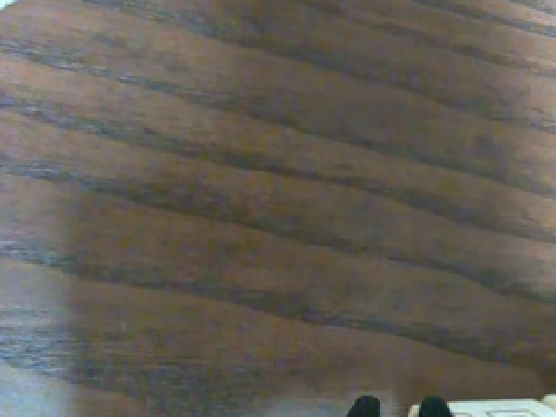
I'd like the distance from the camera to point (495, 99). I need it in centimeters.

11.5 centimeters

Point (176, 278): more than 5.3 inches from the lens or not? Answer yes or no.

No

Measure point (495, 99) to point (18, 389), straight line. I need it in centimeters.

10.4 centimeters

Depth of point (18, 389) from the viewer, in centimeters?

10.6 centimeters

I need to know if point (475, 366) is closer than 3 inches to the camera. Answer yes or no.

No

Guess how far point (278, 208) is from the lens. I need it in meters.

0.110 meters

